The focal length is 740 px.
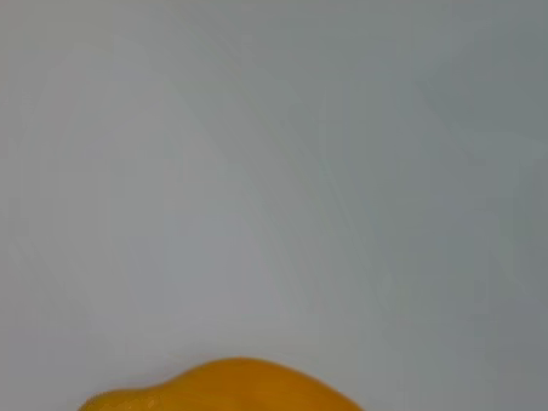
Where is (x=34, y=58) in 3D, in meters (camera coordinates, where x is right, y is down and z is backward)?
(-0.105, -0.065, -0.323)

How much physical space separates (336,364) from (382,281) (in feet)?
0.13

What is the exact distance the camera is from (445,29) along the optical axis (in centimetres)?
37.3

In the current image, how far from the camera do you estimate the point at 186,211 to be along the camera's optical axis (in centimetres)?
27.3

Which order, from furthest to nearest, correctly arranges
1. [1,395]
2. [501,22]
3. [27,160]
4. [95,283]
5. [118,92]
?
[501,22] → [118,92] → [27,160] → [95,283] → [1,395]

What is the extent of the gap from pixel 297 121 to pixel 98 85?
87 mm

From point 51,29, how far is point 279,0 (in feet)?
0.37

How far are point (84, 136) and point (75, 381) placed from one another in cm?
10.9

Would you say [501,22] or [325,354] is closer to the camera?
[325,354]

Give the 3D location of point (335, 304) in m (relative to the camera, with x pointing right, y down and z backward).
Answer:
(0.021, 0.034, -0.254)

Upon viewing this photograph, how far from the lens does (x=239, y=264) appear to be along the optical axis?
10.23 inches

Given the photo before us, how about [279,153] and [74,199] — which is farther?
[279,153]

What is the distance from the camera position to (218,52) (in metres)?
0.34

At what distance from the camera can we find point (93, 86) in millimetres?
317

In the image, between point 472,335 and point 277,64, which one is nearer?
point 472,335

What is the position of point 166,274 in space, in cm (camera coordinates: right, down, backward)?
(-3.7, 2.4, -25.3)

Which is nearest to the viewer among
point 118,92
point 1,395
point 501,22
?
point 1,395

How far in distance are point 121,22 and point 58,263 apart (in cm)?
14.4

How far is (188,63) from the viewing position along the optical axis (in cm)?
33.5

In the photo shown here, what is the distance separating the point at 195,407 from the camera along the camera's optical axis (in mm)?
201

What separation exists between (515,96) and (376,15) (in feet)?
0.26

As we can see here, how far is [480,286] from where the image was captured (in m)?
0.27

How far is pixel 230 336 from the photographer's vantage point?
240 millimetres
